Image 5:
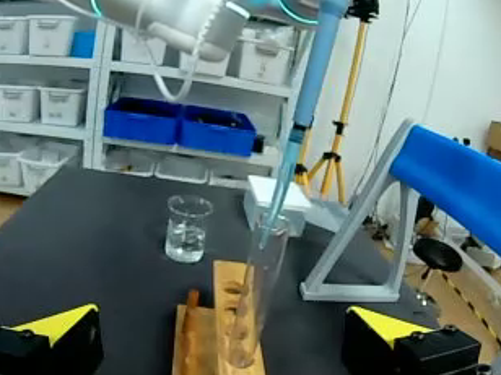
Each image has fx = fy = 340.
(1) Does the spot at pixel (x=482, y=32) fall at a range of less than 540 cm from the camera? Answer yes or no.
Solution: yes
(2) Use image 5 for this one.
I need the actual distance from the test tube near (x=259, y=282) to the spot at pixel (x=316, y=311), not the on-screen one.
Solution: 27.3 cm
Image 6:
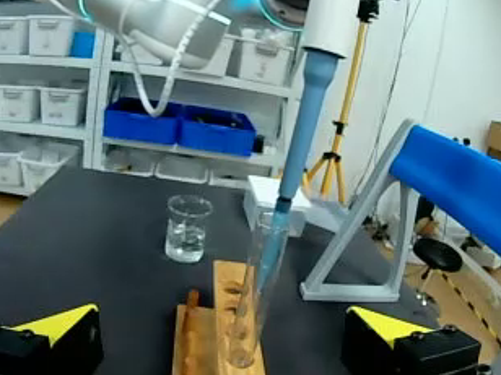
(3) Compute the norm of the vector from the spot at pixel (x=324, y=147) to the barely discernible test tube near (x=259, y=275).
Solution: 245.8 cm
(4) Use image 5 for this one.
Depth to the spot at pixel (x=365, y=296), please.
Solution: 47.7 cm
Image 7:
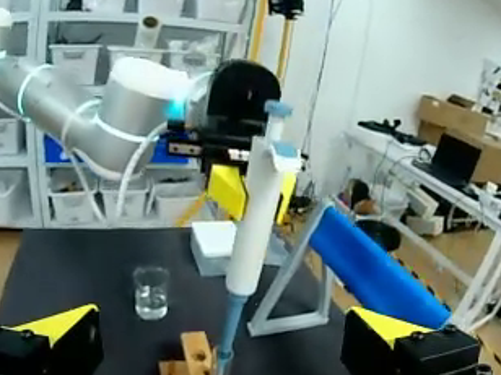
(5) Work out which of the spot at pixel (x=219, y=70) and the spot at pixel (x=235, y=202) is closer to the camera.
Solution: the spot at pixel (x=235, y=202)
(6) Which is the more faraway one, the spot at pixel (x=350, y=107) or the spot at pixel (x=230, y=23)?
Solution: the spot at pixel (x=350, y=107)
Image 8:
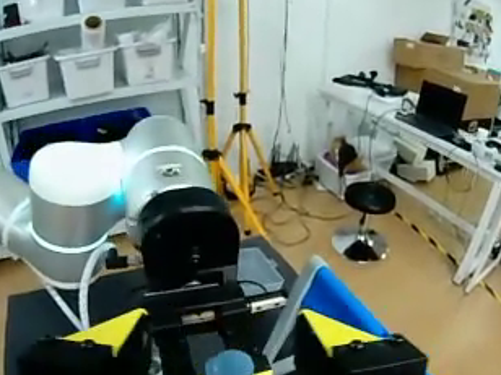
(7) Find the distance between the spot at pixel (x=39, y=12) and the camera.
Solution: 132.9 cm
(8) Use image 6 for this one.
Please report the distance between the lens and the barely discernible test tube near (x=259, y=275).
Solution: 20.3 cm
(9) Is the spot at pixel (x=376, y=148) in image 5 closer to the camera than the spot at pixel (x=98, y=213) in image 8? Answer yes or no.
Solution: no
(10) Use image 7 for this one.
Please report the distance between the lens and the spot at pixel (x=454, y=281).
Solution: 222.2 cm
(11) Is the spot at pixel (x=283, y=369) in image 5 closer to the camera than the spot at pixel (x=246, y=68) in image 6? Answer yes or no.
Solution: yes
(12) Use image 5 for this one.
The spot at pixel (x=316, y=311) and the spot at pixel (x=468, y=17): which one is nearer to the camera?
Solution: the spot at pixel (x=316, y=311)
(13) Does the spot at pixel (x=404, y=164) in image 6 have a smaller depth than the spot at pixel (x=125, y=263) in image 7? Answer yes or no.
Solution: yes
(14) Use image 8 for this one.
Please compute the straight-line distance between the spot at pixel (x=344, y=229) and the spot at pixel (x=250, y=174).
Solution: 82.0 cm
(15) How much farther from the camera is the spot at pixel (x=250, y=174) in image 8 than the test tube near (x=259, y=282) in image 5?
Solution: 238.9 cm
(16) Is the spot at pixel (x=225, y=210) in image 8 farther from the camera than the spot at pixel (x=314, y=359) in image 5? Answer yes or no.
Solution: no
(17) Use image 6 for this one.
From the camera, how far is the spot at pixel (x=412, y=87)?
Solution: 252.0 cm
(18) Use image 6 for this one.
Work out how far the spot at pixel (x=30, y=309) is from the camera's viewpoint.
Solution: 31.6 cm
